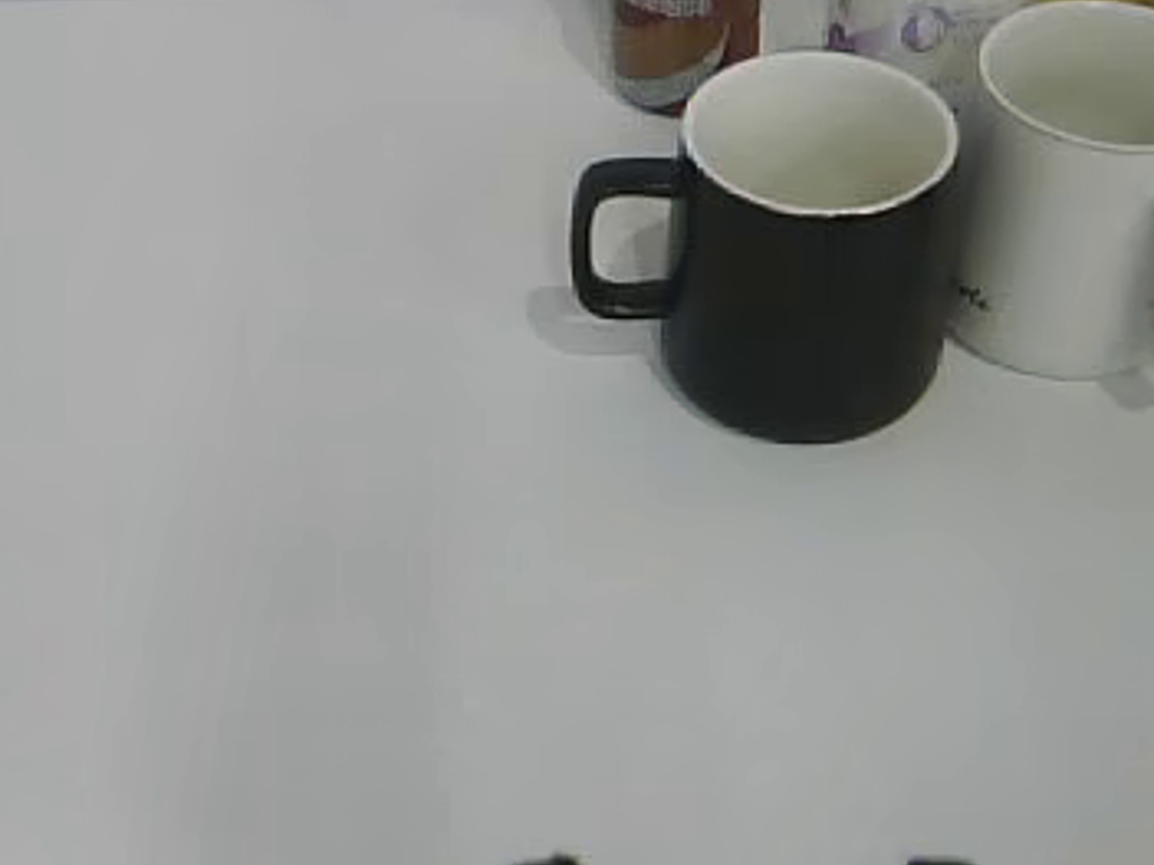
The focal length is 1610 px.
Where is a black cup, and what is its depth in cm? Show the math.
Pixel: (803, 297)
Endpoints: (755, 434), (769, 56)
Span in pixels = √((769 - 755)² + (434 - 56)²) = 378 px
Actual span ≈ 11.4 cm
Depth = focal length × actual span / span in pixels = 1610 × 11.4 / 378 = 48.6 cm
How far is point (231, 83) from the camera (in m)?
0.62
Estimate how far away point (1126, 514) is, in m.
0.48
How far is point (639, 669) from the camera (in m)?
0.43
